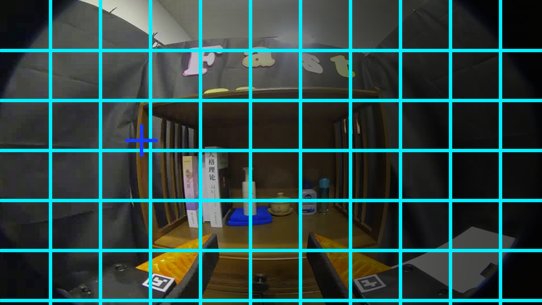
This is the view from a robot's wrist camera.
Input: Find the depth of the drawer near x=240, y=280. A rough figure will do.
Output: 30 cm
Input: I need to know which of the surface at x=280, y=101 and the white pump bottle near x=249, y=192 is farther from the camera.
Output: the white pump bottle near x=249, y=192
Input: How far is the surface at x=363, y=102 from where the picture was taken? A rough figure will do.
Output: 40 cm
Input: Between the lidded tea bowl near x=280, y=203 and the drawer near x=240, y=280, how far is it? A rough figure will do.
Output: 31 cm
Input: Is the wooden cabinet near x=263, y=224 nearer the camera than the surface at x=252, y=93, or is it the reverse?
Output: the surface at x=252, y=93
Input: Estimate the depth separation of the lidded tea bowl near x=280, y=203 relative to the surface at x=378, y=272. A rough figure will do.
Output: 50 cm
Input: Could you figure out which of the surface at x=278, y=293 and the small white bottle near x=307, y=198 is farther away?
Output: the small white bottle near x=307, y=198
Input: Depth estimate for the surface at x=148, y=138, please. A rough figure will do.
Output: 37 cm
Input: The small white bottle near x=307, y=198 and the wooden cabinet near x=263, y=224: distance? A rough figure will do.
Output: 17 cm
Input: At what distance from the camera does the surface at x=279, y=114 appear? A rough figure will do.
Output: 53 cm
